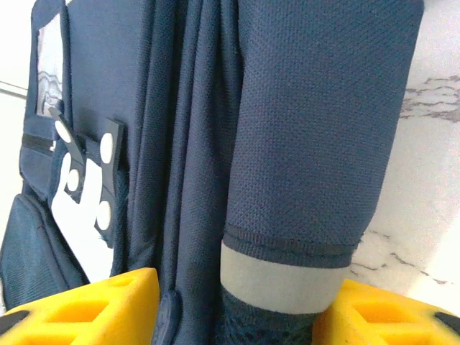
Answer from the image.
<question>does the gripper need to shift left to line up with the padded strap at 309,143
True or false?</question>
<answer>False.</answer>
